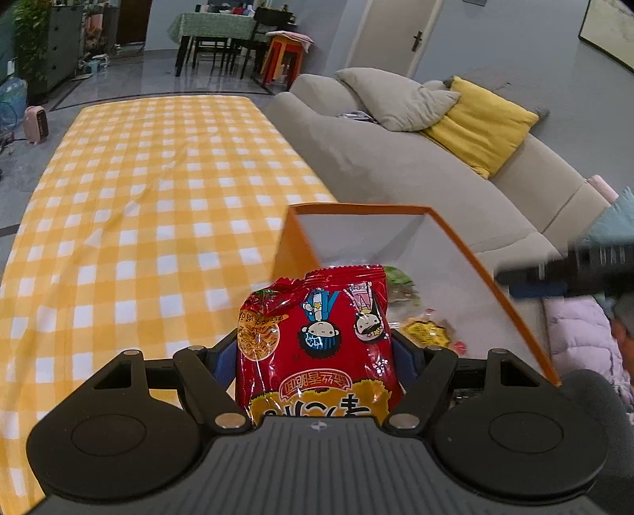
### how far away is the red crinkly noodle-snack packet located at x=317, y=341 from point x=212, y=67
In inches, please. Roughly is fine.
154 in

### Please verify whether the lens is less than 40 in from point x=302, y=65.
no

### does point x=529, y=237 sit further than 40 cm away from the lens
yes

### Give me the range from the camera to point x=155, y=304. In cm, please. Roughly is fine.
30 cm

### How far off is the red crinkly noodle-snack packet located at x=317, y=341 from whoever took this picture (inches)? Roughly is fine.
5 in

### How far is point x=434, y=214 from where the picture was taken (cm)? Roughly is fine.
38 cm

